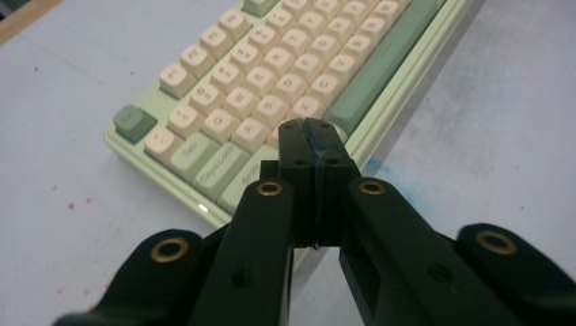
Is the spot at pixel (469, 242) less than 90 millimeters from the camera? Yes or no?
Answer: yes
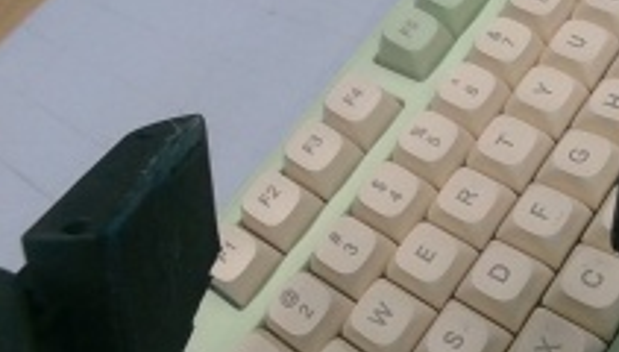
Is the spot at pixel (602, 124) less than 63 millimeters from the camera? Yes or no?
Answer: no
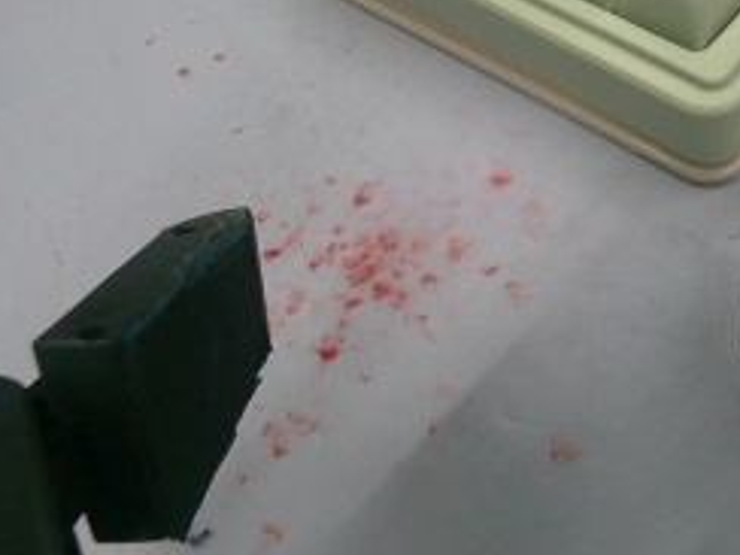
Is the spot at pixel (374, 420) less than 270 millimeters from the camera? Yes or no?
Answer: yes
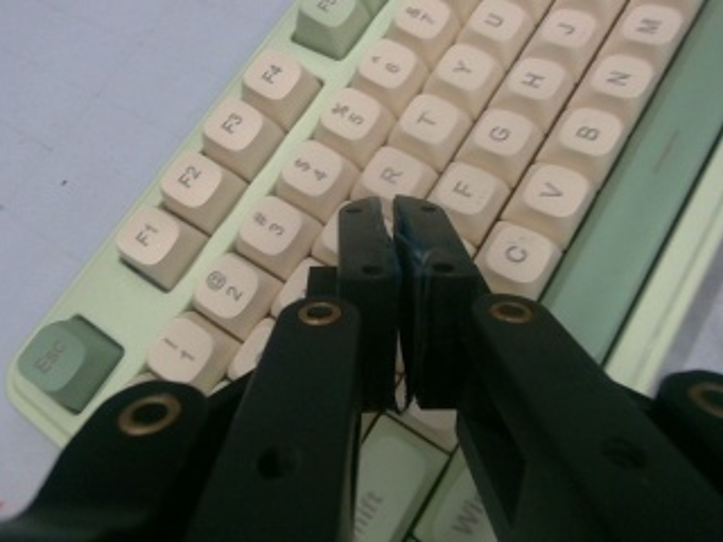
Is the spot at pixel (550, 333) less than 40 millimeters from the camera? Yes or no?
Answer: no
